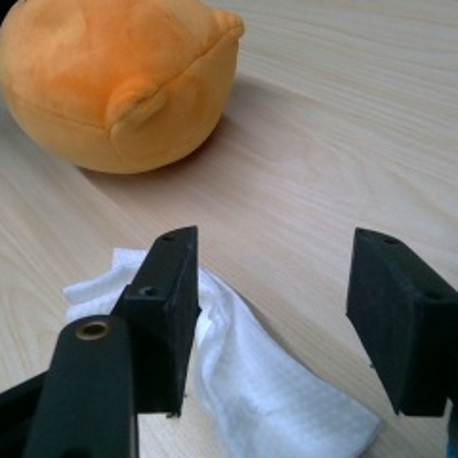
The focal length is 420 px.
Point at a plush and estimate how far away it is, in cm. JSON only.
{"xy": [115, 67], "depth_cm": 20.1}
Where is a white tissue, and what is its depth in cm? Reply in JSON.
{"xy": [283, 415], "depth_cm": 14.9}
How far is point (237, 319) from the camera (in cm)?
17.6
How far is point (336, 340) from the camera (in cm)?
17.3
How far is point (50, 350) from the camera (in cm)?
20.6
